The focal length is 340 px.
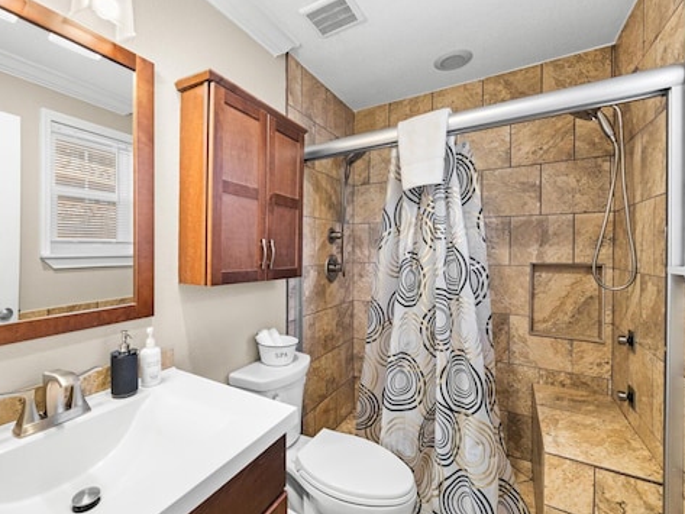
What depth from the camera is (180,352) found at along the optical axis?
122cm

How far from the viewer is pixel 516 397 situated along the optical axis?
2179 mm

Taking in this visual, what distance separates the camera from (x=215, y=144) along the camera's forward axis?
1138 mm

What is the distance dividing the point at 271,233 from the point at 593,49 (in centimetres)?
202

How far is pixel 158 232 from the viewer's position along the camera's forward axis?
1121 millimetres

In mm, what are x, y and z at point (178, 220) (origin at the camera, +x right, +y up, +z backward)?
(-616, 136, -1184)

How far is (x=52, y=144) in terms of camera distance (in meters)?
0.83

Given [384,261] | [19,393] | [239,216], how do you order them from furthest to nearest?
[384,261] → [239,216] → [19,393]

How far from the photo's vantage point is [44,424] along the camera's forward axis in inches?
29.2

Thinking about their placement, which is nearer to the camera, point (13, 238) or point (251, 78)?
point (13, 238)

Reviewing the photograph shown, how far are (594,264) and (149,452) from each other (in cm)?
202

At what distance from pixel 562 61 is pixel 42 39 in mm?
2440

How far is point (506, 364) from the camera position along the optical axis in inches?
86.7

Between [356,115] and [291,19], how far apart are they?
1147mm

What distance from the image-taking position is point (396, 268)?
1912mm

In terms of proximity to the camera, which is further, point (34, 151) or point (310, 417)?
point (310, 417)

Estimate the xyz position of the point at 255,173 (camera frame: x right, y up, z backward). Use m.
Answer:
(-0.37, 0.35, -1.34)

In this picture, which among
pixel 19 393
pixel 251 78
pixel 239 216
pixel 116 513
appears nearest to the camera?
pixel 116 513

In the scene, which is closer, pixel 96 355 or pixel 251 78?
pixel 96 355

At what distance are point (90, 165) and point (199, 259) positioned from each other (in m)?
0.44

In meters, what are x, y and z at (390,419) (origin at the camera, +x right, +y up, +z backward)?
(0.22, -0.83, -1.81)

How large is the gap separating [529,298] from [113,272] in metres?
2.13

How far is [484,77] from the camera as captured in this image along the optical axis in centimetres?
222
